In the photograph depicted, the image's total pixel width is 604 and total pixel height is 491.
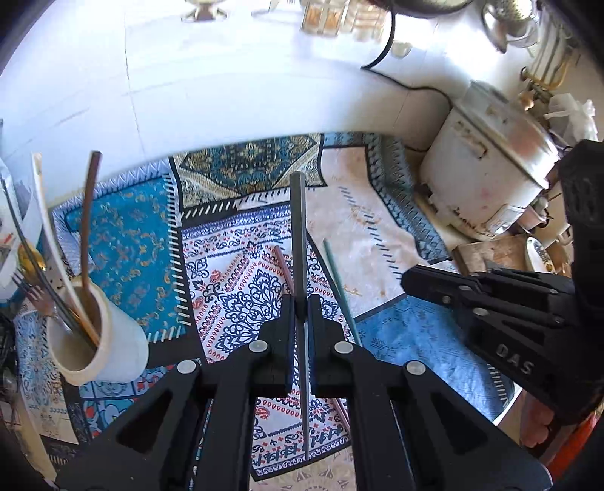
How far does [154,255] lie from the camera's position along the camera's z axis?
0.259m

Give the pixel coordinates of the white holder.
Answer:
(112, 340)

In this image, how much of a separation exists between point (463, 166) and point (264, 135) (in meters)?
0.336

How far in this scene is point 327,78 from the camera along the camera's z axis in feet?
0.897

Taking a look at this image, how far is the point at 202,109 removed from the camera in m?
0.252

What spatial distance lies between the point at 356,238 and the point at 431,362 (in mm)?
208

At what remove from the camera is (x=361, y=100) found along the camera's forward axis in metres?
0.321

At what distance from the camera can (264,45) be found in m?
0.206

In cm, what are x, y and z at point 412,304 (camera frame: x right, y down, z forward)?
(15.2, 8.5, 28.8)

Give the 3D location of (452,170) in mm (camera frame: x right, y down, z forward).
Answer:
(268, -130, 338)

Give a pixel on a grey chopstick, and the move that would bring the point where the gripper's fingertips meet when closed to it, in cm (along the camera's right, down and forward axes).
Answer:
[300,233], offset (-0.1, -3.9, -2.3)

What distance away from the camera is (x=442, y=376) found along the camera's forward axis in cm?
23.1

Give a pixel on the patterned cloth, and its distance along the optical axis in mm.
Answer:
(377, 226), 346 mm

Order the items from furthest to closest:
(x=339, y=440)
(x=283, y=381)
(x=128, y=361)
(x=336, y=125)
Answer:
1. (x=336, y=125)
2. (x=339, y=440)
3. (x=128, y=361)
4. (x=283, y=381)

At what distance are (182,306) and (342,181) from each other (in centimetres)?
32.7

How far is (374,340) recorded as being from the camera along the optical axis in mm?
252

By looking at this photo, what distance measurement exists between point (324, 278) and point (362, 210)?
0.137 m

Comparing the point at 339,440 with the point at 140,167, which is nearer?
the point at 339,440

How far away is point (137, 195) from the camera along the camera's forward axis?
296 millimetres

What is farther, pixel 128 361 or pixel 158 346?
pixel 158 346
